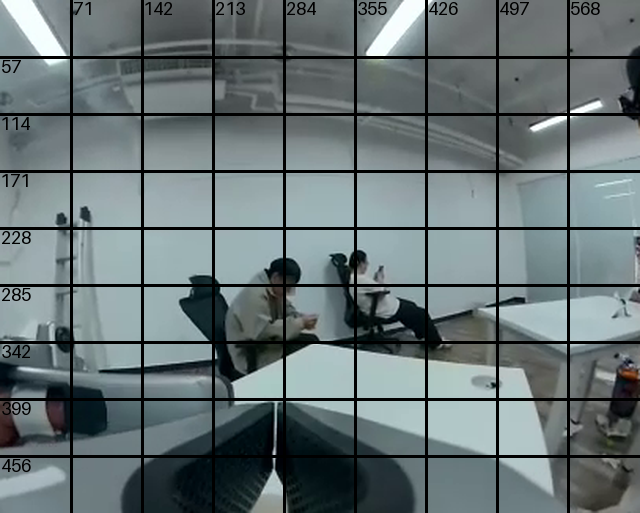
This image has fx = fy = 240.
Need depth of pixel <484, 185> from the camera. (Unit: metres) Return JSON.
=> {"estimate_m": 3.91}
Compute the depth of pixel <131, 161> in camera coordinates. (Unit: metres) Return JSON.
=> {"estimate_m": 2.00}
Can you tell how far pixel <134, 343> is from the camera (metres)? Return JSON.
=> {"estimate_m": 1.88}
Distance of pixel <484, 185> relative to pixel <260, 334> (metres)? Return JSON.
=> {"estimate_m": 4.56}
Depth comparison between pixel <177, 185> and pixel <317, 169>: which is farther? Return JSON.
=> {"estimate": "pixel <317, 169>"}
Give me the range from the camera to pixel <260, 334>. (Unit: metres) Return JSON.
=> {"estimate_m": 1.18}
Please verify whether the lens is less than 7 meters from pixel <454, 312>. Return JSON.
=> {"estimate": true}
